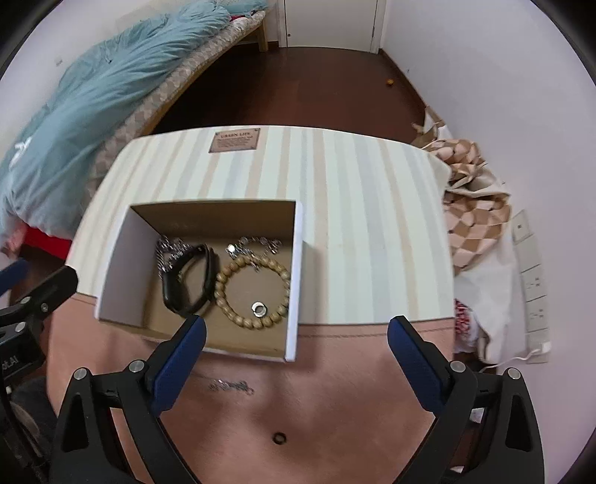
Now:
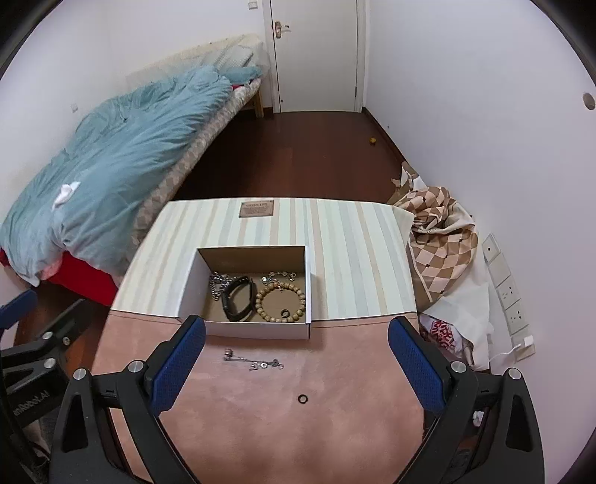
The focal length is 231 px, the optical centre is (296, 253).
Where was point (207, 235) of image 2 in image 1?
[164, 181]
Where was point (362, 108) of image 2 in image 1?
[379, 50]
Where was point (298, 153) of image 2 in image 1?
[304, 87]
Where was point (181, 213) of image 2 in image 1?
[140, 152]
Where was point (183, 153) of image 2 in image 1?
[160, 83]
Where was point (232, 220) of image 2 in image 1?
[200, 158]
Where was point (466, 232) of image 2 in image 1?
[498, 201]
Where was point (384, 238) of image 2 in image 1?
[419, 195]
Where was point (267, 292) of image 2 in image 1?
[234, 272]
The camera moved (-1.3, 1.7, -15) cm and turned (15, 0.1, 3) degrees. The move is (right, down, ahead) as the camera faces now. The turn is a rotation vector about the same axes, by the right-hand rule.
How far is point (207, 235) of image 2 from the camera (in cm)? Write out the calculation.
Same point in image 1: (164, 181)
Lens distortion: too large to triangulate
Depth by eye ≈ 45.3 cm
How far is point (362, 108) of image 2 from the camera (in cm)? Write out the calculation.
Same point in image 1: (379, 50)
Lens distortion: too large to triangulate
Depth by eye ≈ 201.7 cm
